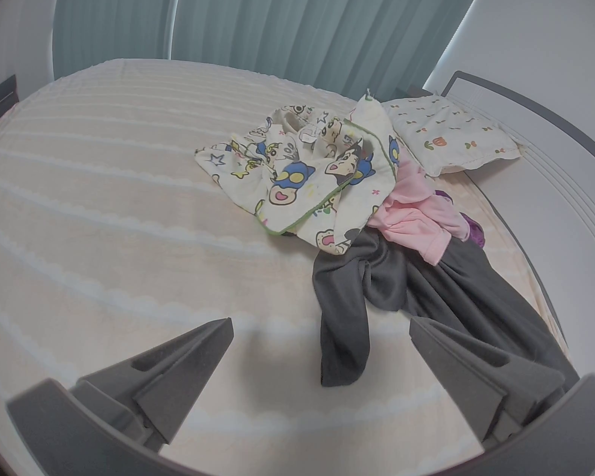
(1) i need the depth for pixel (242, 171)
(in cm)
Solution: 25.0 cm
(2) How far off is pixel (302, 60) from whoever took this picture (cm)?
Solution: 96.9 cm
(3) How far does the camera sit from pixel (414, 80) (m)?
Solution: 0.988 m
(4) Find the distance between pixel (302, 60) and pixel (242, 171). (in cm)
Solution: 127.2 cm
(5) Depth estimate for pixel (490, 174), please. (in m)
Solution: 0.517 m
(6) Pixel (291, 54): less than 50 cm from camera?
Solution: no
